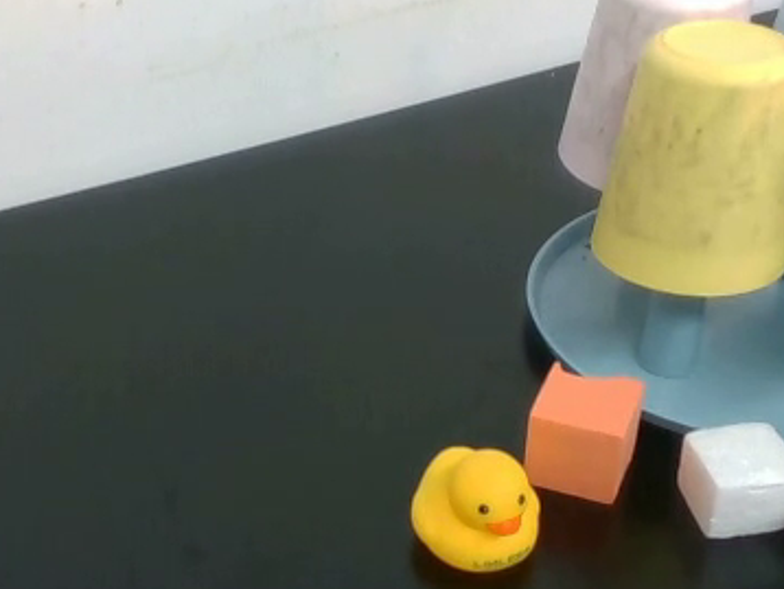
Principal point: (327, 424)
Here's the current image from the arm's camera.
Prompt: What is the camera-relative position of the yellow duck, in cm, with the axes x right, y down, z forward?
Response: (5.4, 3.1, 47.7)

